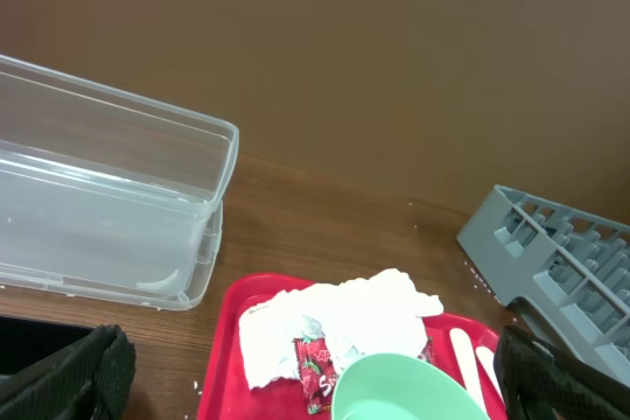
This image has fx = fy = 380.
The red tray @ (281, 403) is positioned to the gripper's left.
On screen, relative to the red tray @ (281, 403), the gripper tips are higher.
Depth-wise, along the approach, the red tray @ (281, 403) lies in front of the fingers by 11.1 centimetres.
